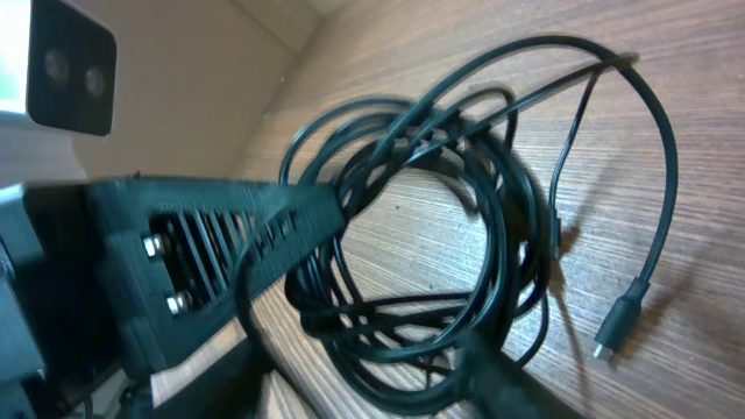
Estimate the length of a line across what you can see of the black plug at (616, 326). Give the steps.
Actual size ≈ 4.2 cm
Opposite edges: (596, 358), (646, 280)
Size in the image = √((646 - 596)² + (358 - 280)²) = 93 px
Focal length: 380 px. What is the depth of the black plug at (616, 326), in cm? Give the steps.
Distance = focal length · actual size / size in the image = 380 · 4.2 / 93 = 17.2 cm
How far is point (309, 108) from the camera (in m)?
0.637
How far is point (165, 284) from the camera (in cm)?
11.9
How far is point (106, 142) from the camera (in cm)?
70.5
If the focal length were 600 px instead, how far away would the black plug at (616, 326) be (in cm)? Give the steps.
Distance = focal length · actual size / size in the image = 600 · 4.2 / 93 = 27.1 cm
